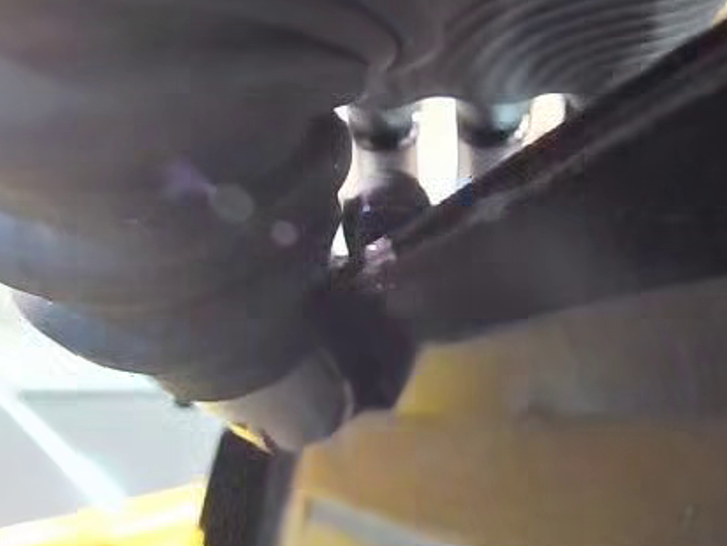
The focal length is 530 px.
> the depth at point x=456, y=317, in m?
About 0.073 m.
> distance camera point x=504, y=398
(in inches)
About 2.7 in.
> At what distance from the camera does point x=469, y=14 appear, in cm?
About 6.7 cm.
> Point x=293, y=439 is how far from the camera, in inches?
About 3.4 in.
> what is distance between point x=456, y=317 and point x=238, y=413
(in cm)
About 3.7 cm.
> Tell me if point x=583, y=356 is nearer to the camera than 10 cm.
Yes.
